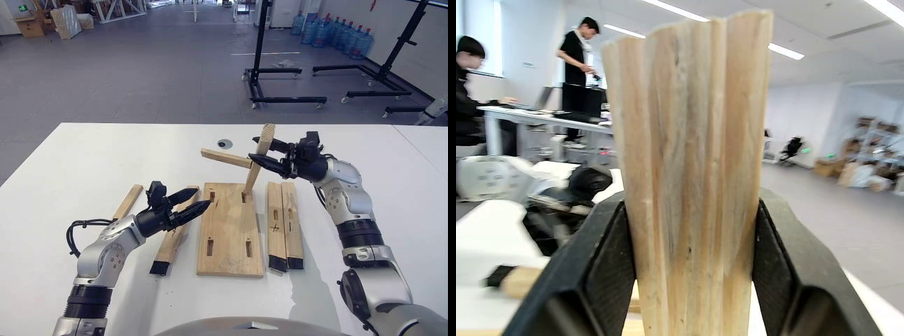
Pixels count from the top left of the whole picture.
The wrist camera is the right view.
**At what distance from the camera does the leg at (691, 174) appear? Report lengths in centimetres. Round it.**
It's about 7 cm away.

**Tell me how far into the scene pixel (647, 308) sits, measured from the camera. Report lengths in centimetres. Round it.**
It's about 9 cm away.

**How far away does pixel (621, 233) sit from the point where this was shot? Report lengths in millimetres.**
Depth: 71 mm.

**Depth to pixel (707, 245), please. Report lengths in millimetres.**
That's 73 mm.

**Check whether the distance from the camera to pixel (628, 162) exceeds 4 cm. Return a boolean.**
true

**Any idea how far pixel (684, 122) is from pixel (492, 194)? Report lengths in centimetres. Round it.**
roughly 32 cm

